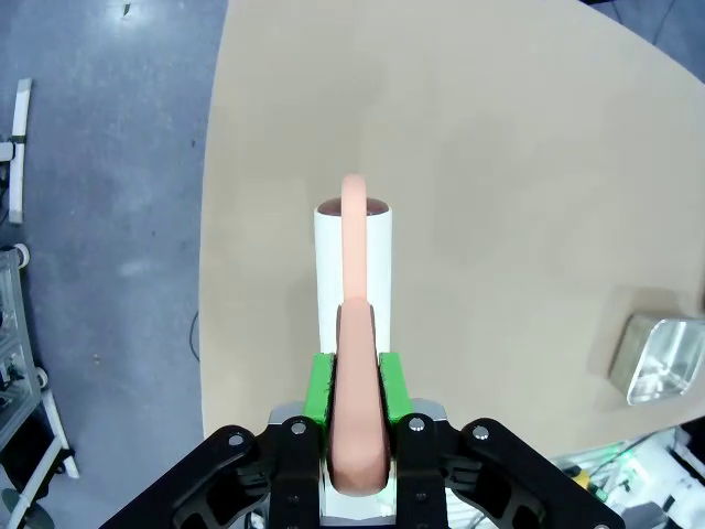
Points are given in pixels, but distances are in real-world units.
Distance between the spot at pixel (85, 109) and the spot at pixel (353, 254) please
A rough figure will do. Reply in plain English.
The straight-line distance between the spot at pixel (85, 109) and the spot at pixel (353, 254) is 124 cm.
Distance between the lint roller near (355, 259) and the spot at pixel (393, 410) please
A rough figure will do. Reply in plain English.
The straight-line distance between the lint roller near (355, 259) and the spot at pixel (393, 410) is 8 cm.
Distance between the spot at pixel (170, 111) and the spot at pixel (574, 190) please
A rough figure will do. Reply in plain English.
The straight-line distance between the spot at pixel (170, 111) and the spot at pixel (574, 190) is 107 cm.
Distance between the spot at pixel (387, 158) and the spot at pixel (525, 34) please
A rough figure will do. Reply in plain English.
The straight-line distance between the spot at pixel (387, 158) and the spot at pixel (525, 34) is 20 cm.
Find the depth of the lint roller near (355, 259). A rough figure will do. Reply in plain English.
From where the picture was taken, the lint roller near (355, 259) is about 18 cm away.
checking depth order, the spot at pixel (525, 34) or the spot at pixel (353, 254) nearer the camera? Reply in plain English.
Of the spot at pixel (525, 34) and the spot at pixel (353, 254), nearest the camera position is the spot at pixel (353, 254).
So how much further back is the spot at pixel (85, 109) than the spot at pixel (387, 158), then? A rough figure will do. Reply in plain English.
The spot at pixel (85, 109) is farther from the camera than the spot at pixel (387, 158) by 62 cm.
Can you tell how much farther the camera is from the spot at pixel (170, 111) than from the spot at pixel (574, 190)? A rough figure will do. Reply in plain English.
The front-to-back separation from the spot at pixel (574, 190) back to the spot at pixel (170, 111) is 63 cm.
